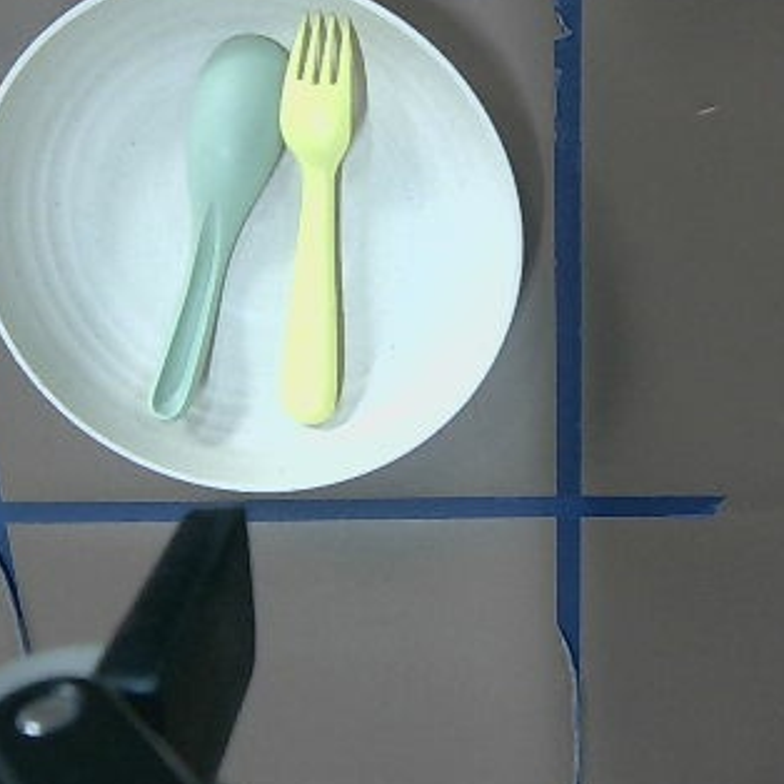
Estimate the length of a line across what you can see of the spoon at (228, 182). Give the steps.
Actual size ~ 13.2 cm
Endpoints: (202, 375), (249, 36)
Apparent size = sqrt((249 - 202)**2 + (375 - 36)**2) = 342 px
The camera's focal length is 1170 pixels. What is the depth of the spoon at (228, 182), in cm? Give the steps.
Distance = focal length * actual size / apparent size = 1170 * 13.2 / 342 = 45.2 cm
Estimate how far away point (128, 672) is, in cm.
10.9
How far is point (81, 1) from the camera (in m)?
0.419
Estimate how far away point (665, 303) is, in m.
0.449
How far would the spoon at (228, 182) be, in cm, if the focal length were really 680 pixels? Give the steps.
Distance = focal length * actual size / apparent size = 680 * 13.2 / 342 = 26.2 cm
